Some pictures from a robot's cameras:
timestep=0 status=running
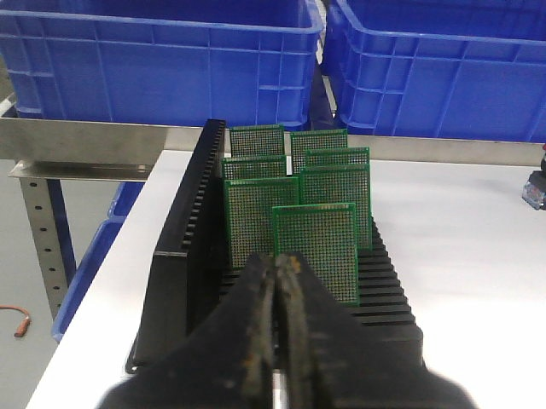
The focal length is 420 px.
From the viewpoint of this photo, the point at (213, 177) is 355 mm away.
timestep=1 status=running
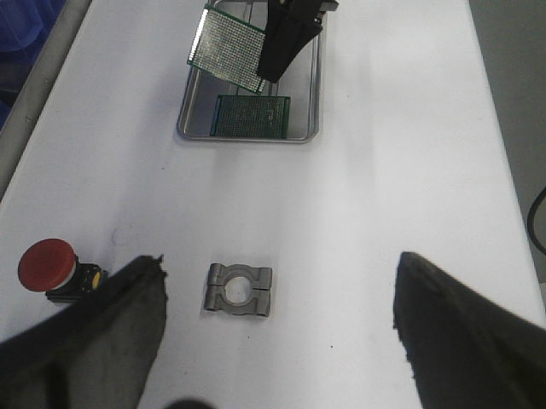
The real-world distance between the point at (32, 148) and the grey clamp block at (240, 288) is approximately 242 mm.
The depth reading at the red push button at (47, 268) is 278 mm.
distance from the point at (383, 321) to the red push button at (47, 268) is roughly 243 mm
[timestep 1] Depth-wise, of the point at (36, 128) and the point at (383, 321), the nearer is the point at (383, 321).
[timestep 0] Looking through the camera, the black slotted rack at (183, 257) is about 253 mm away.
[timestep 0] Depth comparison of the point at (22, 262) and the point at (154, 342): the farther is the point at (22, 262).
